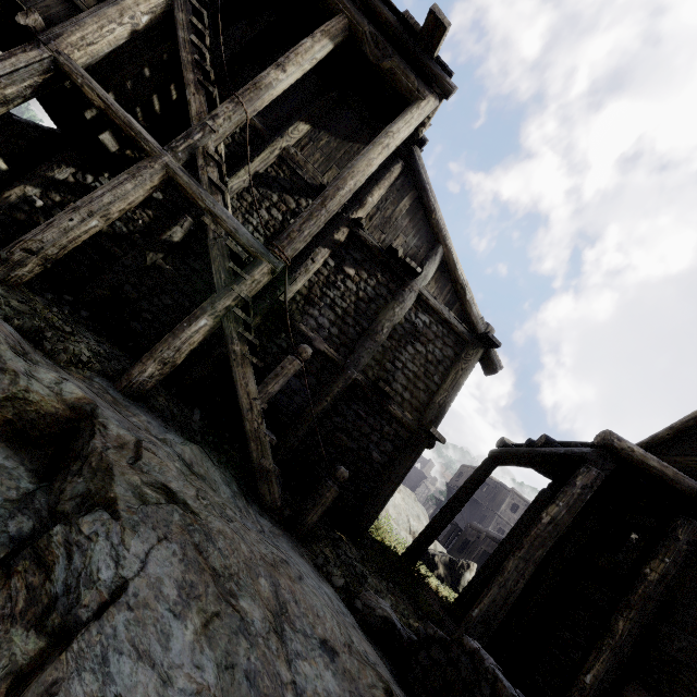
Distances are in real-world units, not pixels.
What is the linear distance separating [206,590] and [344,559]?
3683 millimetres

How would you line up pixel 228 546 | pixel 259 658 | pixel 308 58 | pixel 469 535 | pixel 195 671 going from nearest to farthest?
pixel 195 671, pixel 259 658, pixel 228 546, pixel 308 58, pixel 469 535

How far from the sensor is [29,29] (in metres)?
5.35

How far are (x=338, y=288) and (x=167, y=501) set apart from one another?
19.9 feet

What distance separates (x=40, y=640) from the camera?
8.09ft

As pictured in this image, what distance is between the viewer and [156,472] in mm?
3875

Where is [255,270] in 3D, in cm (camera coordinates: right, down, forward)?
(-157, -131, 587)

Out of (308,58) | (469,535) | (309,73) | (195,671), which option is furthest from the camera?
(469,535)

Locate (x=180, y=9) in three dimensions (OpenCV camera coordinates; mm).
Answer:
(-2997, -6042, 6207)

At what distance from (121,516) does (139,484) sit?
0.42 m

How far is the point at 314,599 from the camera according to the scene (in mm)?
3744

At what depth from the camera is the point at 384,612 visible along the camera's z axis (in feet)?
17.0

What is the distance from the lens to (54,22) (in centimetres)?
575

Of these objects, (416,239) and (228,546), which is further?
(416,239)

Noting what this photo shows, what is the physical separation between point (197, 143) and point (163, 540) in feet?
19.5

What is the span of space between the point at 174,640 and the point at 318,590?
1.90 meters

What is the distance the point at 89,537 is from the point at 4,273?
4203 millimetres

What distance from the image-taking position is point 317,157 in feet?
29.2

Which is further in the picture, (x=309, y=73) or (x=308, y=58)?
(x=309, y=73)

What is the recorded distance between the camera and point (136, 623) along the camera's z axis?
8.57 feet

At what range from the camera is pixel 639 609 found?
20.3 feet

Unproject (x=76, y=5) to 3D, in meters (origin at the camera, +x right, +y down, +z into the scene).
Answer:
(-4.53, -5.71, 5.81)

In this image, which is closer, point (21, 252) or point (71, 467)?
point (71, 467)
